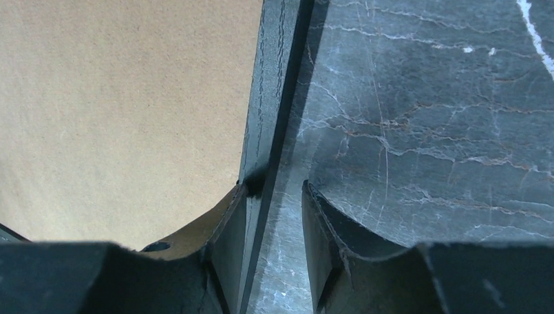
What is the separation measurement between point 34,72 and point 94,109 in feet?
0.161

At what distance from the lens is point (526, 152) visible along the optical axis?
0.108 metres

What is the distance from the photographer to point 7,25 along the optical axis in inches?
6.98

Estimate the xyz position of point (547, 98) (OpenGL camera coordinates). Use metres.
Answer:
(0.091, 0.020, -0.099)

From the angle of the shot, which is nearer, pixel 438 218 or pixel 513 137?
pixel 513 137

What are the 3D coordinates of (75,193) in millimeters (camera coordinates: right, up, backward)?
(-162, -29, -237)

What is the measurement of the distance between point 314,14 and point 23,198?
31.8cm

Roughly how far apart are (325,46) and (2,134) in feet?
0.894

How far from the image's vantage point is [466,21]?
0.098 m

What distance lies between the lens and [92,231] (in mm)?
255

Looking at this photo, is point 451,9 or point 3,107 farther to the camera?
point 3,107

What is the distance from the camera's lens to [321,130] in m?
0.137

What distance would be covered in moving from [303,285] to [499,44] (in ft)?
0.528

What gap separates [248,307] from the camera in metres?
0.226

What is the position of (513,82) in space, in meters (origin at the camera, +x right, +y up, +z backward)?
(0.081, 0.025, -0.101)

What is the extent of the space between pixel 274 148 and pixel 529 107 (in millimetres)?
100

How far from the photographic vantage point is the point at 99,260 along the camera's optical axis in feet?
0.107

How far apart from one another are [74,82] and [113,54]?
4.3 centimetres

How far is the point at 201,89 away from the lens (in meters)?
0.147

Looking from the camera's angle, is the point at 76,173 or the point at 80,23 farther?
the point at 76,173

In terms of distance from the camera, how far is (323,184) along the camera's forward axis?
15.0 centimetres

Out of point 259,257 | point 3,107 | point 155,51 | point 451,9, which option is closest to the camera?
point 451,9

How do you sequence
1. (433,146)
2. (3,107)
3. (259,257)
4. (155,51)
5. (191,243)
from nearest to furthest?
1. (191,243)
2. (433,146)
3. (155,51)
4. (259,257)
5. (3,107)
